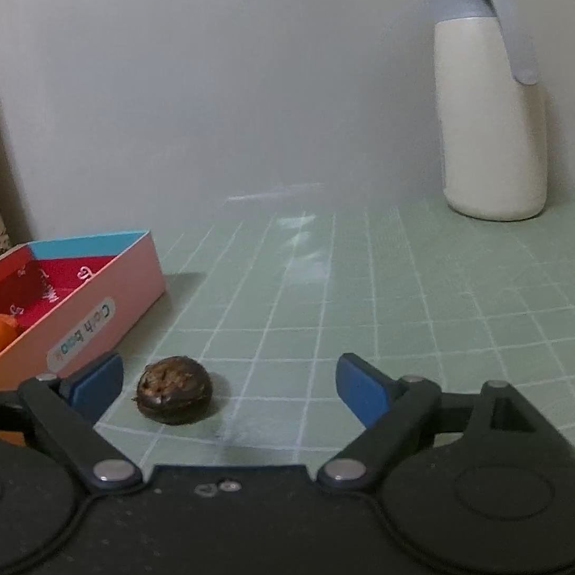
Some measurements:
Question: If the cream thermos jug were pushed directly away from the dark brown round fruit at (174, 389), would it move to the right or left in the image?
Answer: right

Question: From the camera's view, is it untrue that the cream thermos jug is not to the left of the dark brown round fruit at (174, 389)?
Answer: no

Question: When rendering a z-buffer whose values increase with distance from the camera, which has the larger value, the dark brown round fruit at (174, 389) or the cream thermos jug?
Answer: the cream thermos jug

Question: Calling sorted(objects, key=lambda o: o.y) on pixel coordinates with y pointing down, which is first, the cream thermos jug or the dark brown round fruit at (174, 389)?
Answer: the cream thermos jug

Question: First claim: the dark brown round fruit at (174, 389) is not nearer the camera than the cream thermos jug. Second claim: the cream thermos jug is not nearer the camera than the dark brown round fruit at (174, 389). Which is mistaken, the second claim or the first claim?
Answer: the first claim

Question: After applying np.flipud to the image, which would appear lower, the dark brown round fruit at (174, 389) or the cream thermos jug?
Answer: the cream thermos jug

